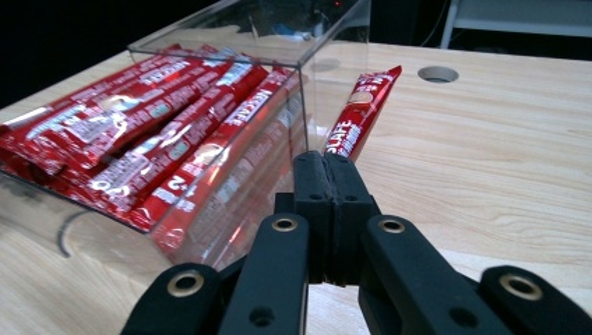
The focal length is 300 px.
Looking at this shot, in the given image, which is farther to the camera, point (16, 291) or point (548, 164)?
point (548, 164)

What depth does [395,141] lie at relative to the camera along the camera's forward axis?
0.300 metres

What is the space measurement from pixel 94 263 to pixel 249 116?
16.7cm

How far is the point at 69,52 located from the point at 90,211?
1.267 m

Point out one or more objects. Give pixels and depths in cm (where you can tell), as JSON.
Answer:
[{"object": "sachet", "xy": [366, 105]}, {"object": "box wall", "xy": [328, 63], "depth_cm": 24.0}]

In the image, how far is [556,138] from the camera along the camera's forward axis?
28.2 cm

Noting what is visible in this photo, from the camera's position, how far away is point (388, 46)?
1.554 ft

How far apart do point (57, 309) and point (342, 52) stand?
0.289m

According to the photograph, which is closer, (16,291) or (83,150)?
(83,150)

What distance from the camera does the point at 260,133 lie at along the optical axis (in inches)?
7.33

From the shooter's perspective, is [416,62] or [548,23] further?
[548,23]

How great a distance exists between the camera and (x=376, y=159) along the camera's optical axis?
0.282m

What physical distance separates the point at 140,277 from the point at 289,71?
179mm

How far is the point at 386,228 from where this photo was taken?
0.073 m

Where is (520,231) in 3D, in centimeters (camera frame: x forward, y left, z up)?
(21.4, -16.0, -4.5)

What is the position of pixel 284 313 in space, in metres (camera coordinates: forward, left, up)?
(0.048, 0.002, -0.023)

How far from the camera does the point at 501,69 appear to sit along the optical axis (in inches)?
15.46

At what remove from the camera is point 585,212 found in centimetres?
22.1
